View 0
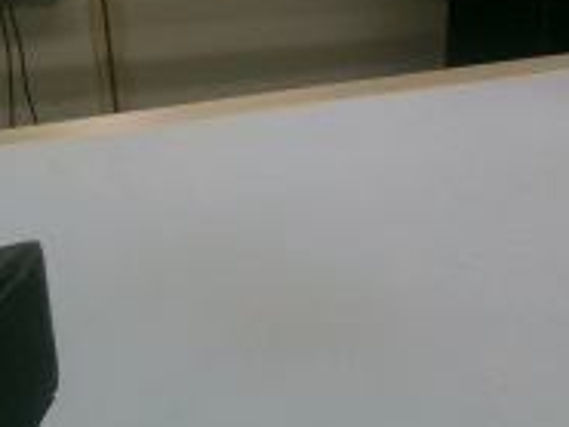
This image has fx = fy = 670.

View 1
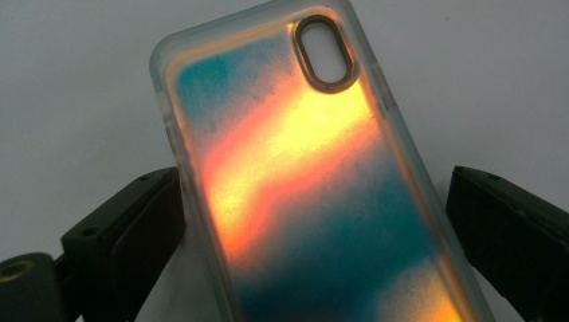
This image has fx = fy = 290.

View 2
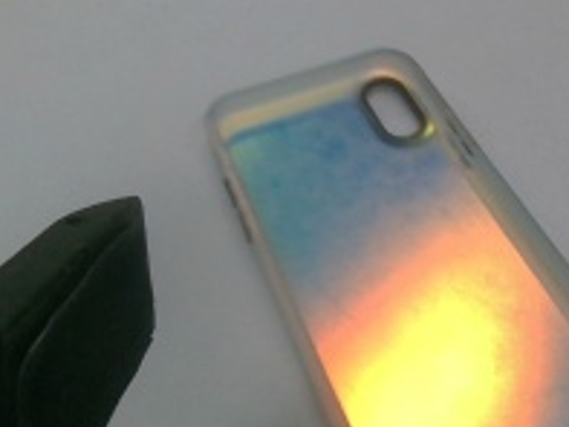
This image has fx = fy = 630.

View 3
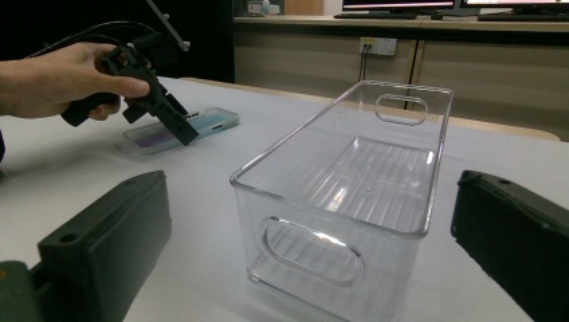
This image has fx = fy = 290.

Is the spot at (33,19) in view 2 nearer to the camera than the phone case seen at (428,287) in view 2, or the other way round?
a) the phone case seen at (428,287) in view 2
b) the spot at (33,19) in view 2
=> a
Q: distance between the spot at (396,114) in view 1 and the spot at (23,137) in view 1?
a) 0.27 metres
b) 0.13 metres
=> b
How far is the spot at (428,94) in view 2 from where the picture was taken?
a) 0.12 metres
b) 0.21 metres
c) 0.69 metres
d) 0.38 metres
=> b
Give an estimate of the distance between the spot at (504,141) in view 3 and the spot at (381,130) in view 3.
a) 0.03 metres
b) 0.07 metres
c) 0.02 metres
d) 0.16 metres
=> d
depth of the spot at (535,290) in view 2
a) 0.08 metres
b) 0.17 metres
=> b
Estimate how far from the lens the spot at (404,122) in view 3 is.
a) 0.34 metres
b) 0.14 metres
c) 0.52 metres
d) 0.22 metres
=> a
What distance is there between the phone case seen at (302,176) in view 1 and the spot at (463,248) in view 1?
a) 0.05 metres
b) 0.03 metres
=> a
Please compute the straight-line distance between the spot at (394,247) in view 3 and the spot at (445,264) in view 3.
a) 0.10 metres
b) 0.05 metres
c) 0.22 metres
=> a
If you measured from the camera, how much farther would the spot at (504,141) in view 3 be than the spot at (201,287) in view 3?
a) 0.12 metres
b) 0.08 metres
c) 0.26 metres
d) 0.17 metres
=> d
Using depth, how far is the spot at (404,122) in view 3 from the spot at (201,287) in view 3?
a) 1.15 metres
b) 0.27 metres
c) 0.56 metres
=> b
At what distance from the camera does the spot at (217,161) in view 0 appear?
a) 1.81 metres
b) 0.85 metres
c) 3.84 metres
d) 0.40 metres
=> d
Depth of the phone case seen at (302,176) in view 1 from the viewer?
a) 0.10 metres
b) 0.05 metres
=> a
